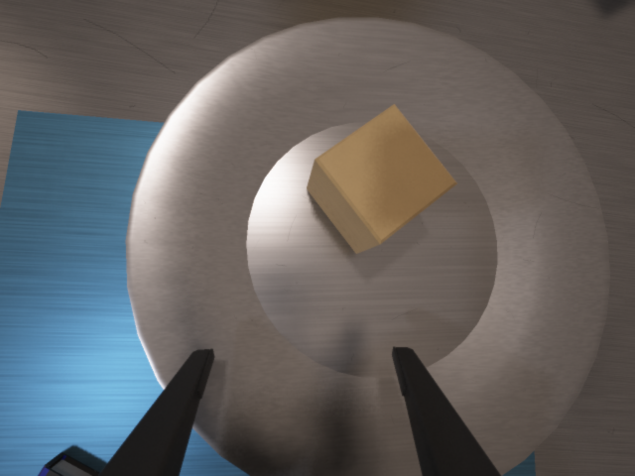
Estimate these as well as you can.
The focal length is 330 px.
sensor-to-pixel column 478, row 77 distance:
19.0 cm
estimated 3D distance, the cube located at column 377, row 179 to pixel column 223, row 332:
10.4 cm
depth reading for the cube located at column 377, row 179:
14.0 cm
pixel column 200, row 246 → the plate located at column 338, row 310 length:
7.9 cm
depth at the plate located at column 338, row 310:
17.6 cm
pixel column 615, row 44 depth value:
23.0 cm
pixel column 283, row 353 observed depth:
16.8 cm
